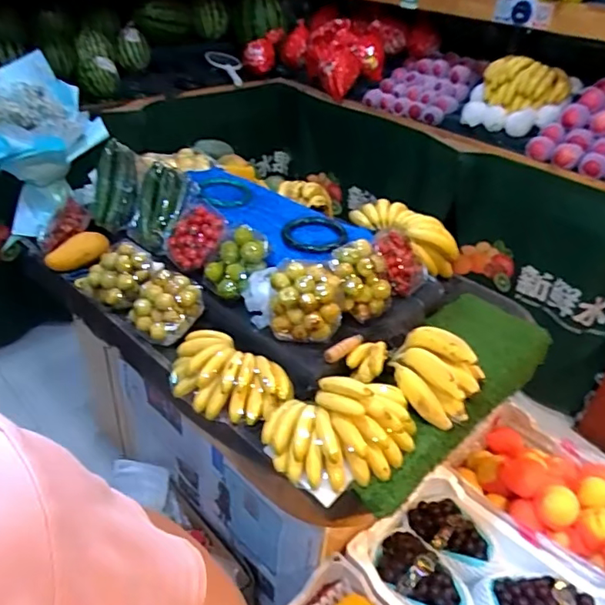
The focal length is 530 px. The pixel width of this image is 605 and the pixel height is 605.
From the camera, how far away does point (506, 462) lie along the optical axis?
4.522 feet

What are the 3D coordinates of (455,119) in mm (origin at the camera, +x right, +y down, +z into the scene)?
(675, -808, 2345)

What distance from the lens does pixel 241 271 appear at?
110.4cm

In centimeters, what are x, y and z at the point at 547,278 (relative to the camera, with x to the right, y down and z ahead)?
(99.7, -9.9, 215.9)

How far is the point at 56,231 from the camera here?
1.436m

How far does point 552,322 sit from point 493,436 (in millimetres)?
850

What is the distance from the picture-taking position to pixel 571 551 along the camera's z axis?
1.216 m

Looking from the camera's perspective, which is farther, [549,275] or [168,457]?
[549,275]

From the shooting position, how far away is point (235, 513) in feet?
4.433

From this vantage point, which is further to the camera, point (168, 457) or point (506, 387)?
point (168, 457)

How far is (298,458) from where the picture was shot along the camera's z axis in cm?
85.4

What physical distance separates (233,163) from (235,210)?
1.249 ft

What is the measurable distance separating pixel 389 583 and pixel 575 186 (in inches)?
61.54

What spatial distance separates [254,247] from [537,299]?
158.9 cm

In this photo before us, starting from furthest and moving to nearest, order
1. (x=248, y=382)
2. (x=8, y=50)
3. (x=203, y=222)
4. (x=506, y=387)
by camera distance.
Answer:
(x=8, y=50) > (x=203, y=222) > (x=506, y=387) > (x=248, y=382)

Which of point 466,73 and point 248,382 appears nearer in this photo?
point 248,382

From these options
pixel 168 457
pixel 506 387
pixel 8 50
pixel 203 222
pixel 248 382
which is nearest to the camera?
pixel 248 382

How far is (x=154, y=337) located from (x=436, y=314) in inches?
25.28

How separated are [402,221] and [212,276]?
1.661 feet

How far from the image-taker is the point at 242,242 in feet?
3.684

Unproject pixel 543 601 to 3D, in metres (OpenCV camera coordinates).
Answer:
(0.497, 0.617, 1.096)

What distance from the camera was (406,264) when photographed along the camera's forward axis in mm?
1214

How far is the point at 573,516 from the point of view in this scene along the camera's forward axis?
1.251m
